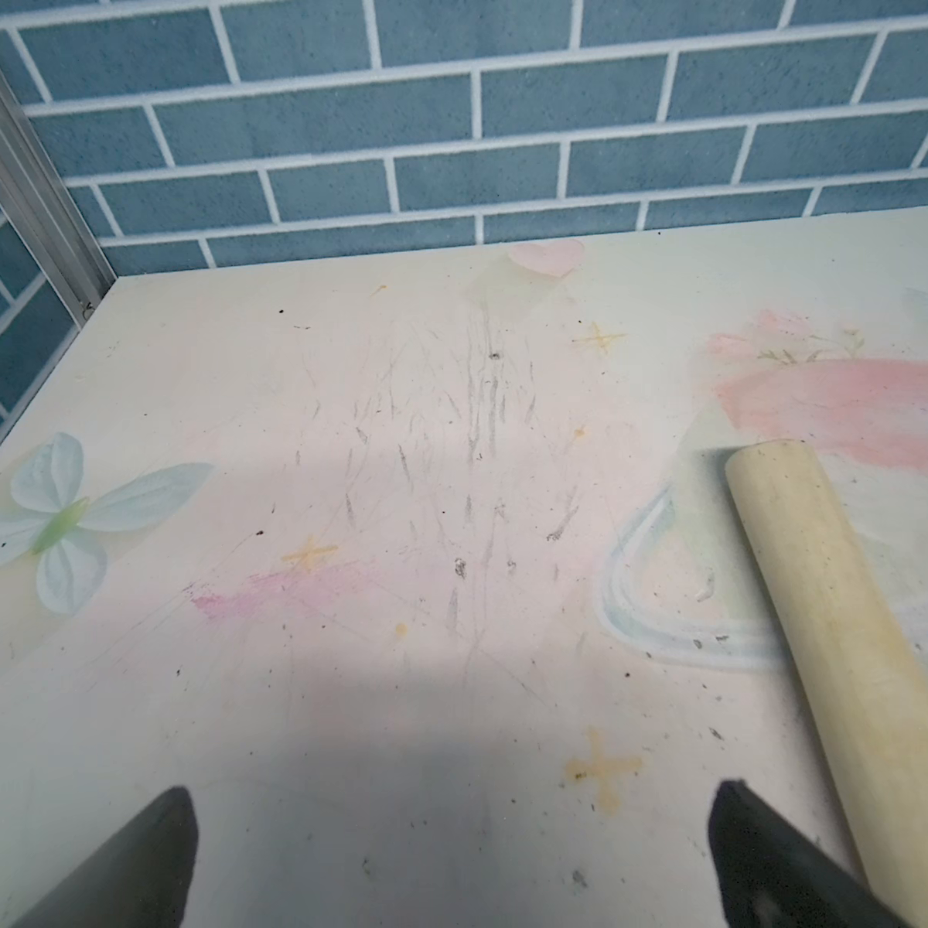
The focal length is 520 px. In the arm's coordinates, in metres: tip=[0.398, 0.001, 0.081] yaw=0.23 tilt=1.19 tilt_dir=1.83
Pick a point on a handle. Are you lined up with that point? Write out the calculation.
Handle: at (852, 643)
Where the gripper would land, going straight down: (466, 860)
Offset right in the picture ≈ 0.120 m
Offset up in the picture ≈ 0.049 m
Picture right, in the arm's axes = (cos(yaw), sin(yaw)) = (cos(0.23), sin(0.23)) = (0.974, 0.228)
Picture up, in the arm's axes = (-sin(yaw), cos(yaw)) = (-0.228, 0.974)
Move = offset right * picture right + offset up * picture up = 0.120 * (0.974, 0.228) + 0.049 * (-0.228, 0.974) = (0.106, 0.075) m
Target = tip + move = (0.398, 0.001) + (0.106, 0.075) = (0.504, 0.076) m
Length of the move = sqrt(0.106^2 + 0.075^2) = 0.130 m
Lined up (within 0.02 m)? 0.130 >= 0.02, so no
